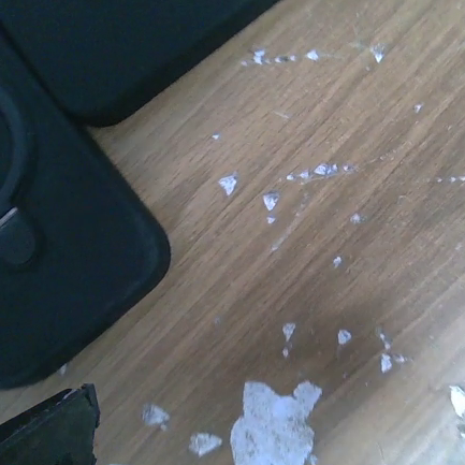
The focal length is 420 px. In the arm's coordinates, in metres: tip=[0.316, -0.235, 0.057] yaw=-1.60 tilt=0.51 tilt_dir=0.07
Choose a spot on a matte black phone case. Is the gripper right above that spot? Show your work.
Matte black phone case: pixel (22, 319)
Spot straight below the gripper: (298, 374)
Error right in the image ≈ -0.090 m
Error up in the image ≈ 0.019 m
Image right, in the arm's axes = (cos(yaw), sin(yaw)) = (cos(-1.60), sin(-1.60)) = (-0.029, -1.000)
Image up, in the arm's axes = (-sin(yaw), cos(yaw)) = (1.000, -0.029)
Move = error right × image right + error up × image up = -0.090 × (-0.029, -1.000) + 0.019 × (1.000, -0.029) = (0.022, 0.089) m
Goal = tip + move = (0.316, -0.235) + (0.022, 0.089) = (0.338, -0.146) m
Length of the move = √(0.022² + 0.089²) = 0.092 m
Lined up (within 0.02 m)? 0.092 ≥ 0.02, so no
